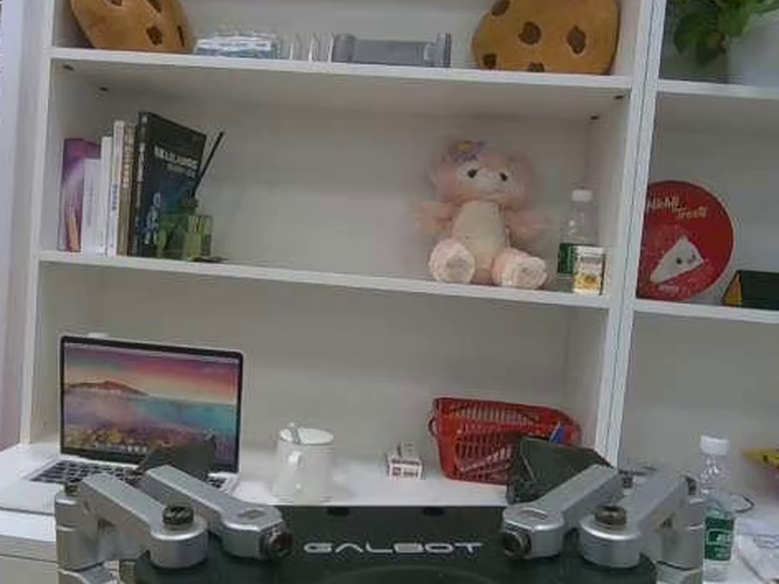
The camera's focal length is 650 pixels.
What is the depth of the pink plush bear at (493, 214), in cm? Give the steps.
Actual size ≈ 20.0 cm
Opposite edges: (421, 214), (532, 214)
Apparent size = 532 - 421 = 111 px
Depth = focal length * actual size / apparent size = 650 * 20.0 / 111 = 117.1 cm
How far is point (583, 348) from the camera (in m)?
1.150
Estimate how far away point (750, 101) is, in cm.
100.2
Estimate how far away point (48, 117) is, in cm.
110.5
